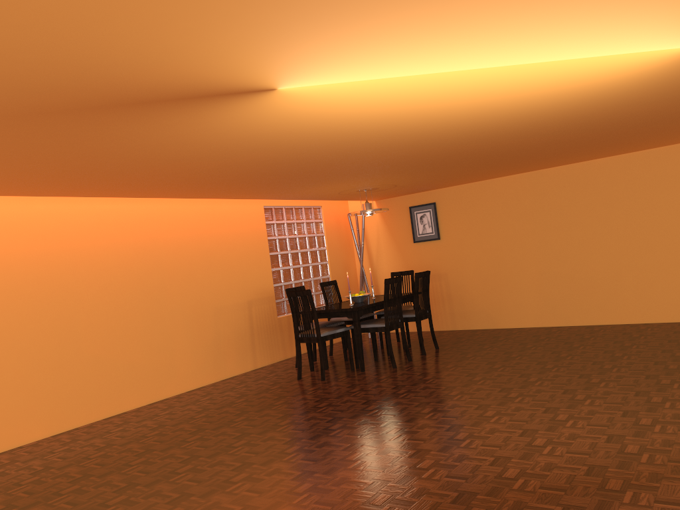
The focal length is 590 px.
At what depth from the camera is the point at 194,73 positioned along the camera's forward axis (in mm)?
1989

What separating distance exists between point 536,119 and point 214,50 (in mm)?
2341

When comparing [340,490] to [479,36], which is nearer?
[479,36]

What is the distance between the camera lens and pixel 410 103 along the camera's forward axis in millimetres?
2769

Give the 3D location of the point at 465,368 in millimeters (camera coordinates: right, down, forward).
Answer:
(1032, 939, 4855)

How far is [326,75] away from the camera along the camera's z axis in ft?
7.19

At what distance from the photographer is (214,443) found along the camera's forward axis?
11.9ft

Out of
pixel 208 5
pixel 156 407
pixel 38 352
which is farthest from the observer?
pixel 156 407

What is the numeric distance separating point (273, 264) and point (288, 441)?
3.26 m

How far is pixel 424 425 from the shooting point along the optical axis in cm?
345

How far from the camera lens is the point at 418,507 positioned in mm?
2365

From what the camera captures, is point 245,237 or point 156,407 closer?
point 156,407

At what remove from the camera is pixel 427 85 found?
98.9 inches

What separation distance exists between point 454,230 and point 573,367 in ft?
9.40

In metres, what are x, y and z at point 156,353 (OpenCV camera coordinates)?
(-1.61, 0.87, 5.17)

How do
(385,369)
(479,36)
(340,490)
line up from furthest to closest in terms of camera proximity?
(385,369)
(340,490)
(479,36)

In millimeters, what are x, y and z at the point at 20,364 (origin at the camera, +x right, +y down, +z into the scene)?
(-2294, 784, 4225)

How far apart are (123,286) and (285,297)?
6.84ft

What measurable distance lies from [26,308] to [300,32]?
3510 millimetres

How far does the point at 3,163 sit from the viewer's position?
116 inches

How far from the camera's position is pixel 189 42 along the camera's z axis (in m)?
1.72

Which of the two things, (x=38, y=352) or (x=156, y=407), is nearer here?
(x=38, y=352)

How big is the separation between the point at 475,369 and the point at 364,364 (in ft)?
4.00
